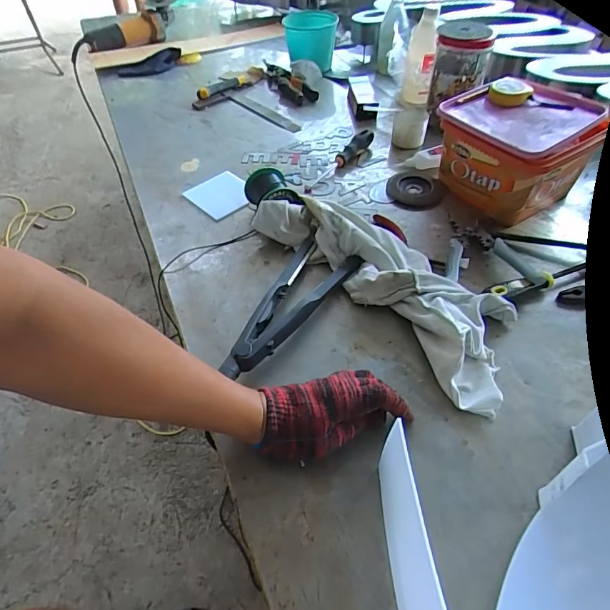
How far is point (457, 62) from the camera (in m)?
0.829
